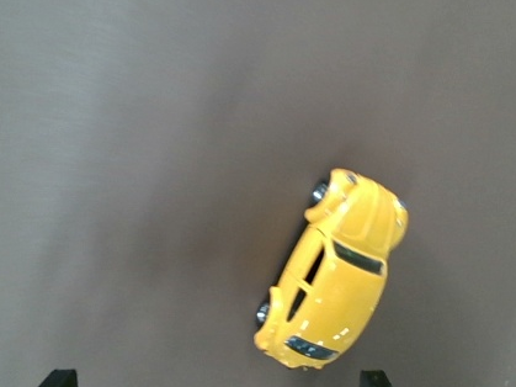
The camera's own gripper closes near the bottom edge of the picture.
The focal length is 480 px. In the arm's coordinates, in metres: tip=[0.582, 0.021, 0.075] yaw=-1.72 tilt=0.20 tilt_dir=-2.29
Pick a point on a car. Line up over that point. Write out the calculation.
Car: at (335, 272)
Spot straight below the gripper: (202, 288)
Gap right in the image: about 0.059 m
Gap up in the image: about 0.015 m
Image right, in the arm's axes = (cos(yaw), sin(yaw)) = (cos(-1.72), sin(-1.72)) = (-0.149, -0.989)
Image up, in the arm's axes = (-sin(yaw), cos(yaw)) = (0.989, -0.149)
Move = gap right * image right + gap up * image up = 0.059 * (-0.149, -0.989) + 0.015 * (0.989, -0.149) = (0.006, -0.061) m
Goal = tip + move = (0.582, 0.021) + (0.006, -0.061) = (0.588, -0.040) m
Distance to move = sqrt(0.006^2 + (-0.061)^2) = 0.061 m
Lined up before the move (within 0.02 m)? 0.061 >= 0.02, so no
